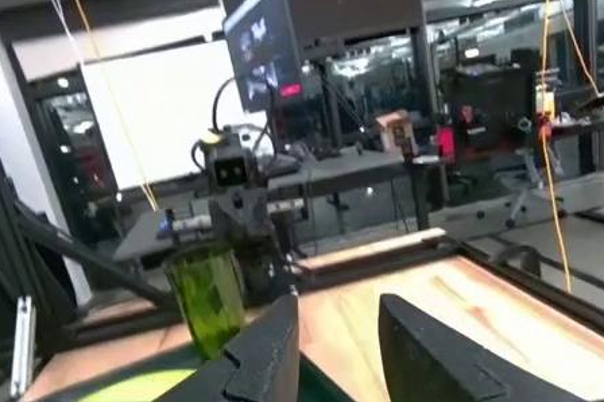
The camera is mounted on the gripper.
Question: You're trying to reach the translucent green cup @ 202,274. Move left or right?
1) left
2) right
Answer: 1

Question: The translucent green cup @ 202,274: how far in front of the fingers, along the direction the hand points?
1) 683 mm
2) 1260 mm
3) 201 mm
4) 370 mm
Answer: 4

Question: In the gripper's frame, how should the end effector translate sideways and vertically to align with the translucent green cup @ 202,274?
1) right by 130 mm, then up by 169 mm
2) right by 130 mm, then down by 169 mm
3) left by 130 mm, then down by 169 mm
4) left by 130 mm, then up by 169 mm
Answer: 3

